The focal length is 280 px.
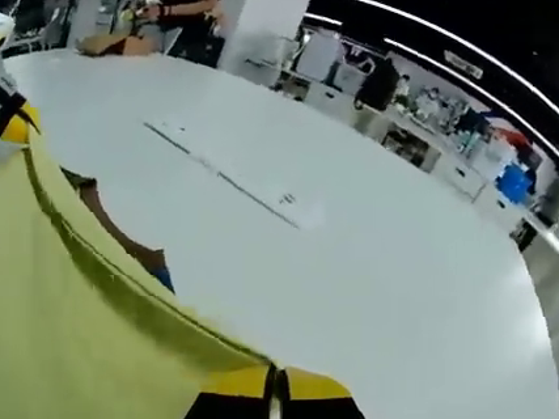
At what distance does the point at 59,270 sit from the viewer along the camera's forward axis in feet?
0.422

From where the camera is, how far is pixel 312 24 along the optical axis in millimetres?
4937

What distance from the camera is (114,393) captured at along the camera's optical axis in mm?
93

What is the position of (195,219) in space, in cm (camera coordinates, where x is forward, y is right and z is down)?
(23.4, -7.3, 0.8)

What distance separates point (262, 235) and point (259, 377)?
16.5cm

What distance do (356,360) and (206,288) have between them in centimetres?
11.5

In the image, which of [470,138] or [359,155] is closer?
[359,155]

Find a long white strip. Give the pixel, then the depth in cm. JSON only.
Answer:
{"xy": [234, 180], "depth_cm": 31.1}

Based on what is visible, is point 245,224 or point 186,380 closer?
point 186,380

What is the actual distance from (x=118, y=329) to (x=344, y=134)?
703 mm

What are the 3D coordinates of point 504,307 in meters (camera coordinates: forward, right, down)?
(0.287, 0.333, 0.131)

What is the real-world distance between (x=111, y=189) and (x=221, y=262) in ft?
0.433

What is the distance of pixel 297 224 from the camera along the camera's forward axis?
10.96 inches

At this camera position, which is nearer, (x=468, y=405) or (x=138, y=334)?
(x=138, y=334)

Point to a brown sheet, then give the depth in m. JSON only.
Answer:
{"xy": [145, 255], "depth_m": 0.175}

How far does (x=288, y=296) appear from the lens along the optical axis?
0.196 meters

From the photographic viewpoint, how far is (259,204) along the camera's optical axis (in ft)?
0.941

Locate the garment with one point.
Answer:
(12, 318)

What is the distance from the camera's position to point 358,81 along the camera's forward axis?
1.903 metres

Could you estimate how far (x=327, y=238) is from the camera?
0.276 meters
